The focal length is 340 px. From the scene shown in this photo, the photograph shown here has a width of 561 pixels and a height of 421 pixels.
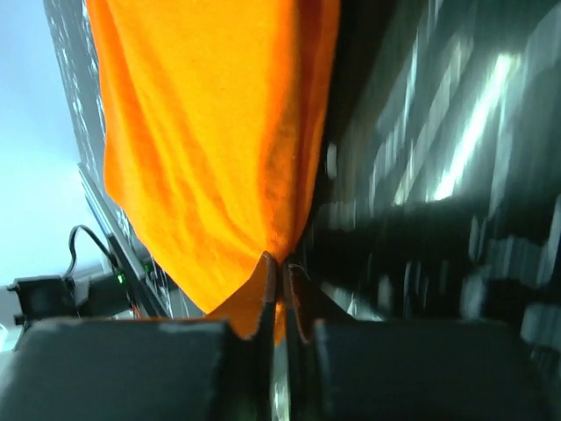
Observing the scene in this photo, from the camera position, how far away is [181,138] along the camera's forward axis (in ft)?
0.57

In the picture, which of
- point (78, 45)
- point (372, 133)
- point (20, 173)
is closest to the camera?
point (372, 133)

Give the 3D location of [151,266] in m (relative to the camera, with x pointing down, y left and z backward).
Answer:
(0.061, 0.157, -0.403)

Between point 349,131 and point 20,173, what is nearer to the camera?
point 349,131

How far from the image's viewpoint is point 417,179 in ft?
0.31

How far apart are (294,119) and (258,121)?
0.02 meters

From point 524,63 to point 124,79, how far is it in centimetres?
19.5

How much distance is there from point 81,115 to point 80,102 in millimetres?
34

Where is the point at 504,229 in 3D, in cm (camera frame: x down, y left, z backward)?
(0.4, -5.2, -8.0)

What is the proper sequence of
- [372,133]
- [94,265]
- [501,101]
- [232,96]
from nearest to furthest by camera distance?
[501,101] → [372,133] → [232,96] → [94,265]

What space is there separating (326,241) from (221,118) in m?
0.07

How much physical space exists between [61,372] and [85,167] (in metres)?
0.66

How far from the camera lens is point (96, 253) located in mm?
812

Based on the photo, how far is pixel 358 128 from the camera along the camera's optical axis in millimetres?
106

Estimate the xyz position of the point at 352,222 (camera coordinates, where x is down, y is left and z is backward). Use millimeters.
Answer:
(3, -24, -119)

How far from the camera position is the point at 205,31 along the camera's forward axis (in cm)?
13.3

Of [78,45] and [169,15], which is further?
[78,45]

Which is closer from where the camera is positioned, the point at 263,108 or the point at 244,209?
the point at 263,108

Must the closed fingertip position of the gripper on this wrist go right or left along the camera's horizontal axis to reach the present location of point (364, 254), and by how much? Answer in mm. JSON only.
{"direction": "right", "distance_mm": 30}

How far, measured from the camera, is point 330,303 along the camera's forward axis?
3.49 inches

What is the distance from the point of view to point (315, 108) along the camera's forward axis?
0.360 ft

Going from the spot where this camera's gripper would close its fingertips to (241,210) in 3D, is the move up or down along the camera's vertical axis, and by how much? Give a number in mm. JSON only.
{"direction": "up", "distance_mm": 21}

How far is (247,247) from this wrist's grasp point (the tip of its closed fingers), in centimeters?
1.9

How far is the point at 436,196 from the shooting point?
0.09 m

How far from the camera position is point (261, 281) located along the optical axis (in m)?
0.11

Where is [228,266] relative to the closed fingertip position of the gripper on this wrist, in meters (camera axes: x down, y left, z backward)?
(0.008, 0.027, -0.030)

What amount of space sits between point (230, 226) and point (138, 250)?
1.031 ft
